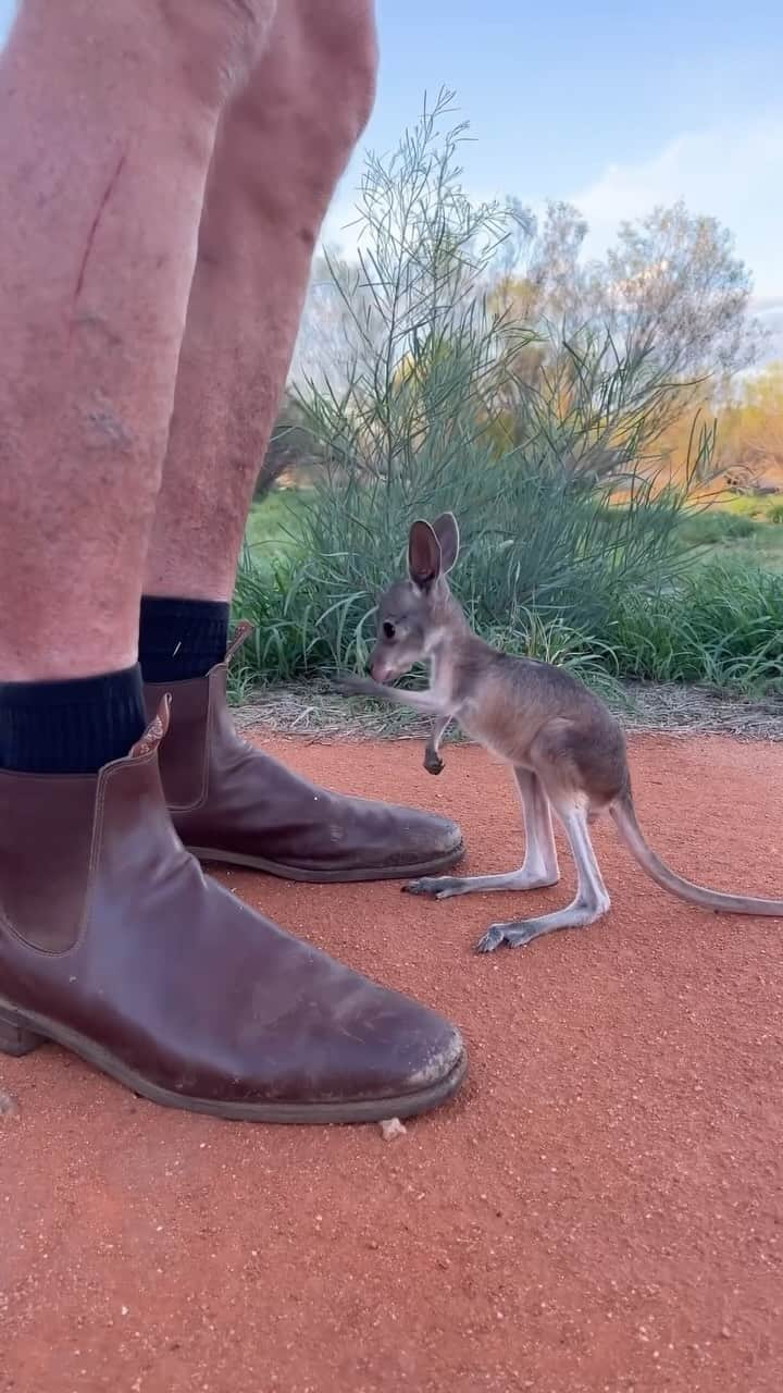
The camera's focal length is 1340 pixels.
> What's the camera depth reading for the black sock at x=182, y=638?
92.6 centimeters
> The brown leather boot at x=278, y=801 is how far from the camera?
97.5 centimeters
